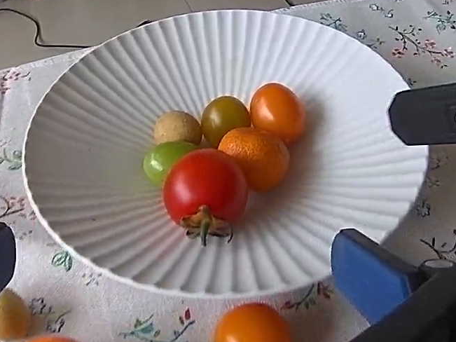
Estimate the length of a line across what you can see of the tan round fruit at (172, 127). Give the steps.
True size ≈ 2.6 cm
Opposite edges: (153, 127), (200, 127)
Size in pixels = 200 − 153 = 47 px
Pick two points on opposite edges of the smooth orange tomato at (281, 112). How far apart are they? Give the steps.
True size ≈ 3.3 cm
Opposite edges: (251, 97), (305, 124)
Size in pixels = √((305 − 251)² + (124 − 97)²) = 60 px
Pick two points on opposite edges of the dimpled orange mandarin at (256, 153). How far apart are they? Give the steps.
True size ≈ 3.5 cm
Opposite edges: (237, 129), (280, 183)
Size in pixels = √((280 − 237)² + (183 − 129)²) = 69 px
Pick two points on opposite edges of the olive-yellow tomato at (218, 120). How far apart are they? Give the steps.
True size ≈ 2.7 cm
Opposite edges: (202, 132), (243, 104)
Size in pixels = √((243 − 202)² + (132 − 104)²) = 50 px
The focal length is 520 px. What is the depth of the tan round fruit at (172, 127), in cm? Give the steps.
Depth = focal length × true size ÷ size in pixels = 520 × 2.6 ÷ 47 = 28.8 cm
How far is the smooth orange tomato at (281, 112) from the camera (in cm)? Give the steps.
Depth = focal length × true size ÷ size in pixels = 520 × 3.3 ÷ 60 = 28.6 cm
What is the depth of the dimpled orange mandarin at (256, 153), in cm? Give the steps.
Depth = focal length × true size ÷ size in pixels = 520 × 3.5 ÷ 69 = 26.4 cm
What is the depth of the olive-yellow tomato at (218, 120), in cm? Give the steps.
Depth = focal length × true size ÷ size in pixels = 520 × 2.7 ÷ 50 = 28.1 cm
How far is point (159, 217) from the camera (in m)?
0.253
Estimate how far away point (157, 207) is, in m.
0.262
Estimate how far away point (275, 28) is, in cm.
33.2
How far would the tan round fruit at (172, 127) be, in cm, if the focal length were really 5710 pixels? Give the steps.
Depth = focal length × true size ÷ size in pixels = 5710 × 2.6 ÷ 47 = 315.9 cm
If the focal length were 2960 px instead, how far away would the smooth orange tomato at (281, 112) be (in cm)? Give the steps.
Depth = focal length × true size ÷ size in pixels = 2960 × 3.3 ÷ 60 = 162.8 cm
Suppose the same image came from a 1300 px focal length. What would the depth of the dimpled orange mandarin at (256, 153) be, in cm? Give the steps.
Depth = focal length × true size ÷ size in pixels = 1300 × 3.5 ÷ 69 = 65.9 cm
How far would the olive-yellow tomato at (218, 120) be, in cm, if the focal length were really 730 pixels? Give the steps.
Depth = focal length × true size ÷ size in pixels = 730 × 2.7 ÷ 50 = 39.4 cm
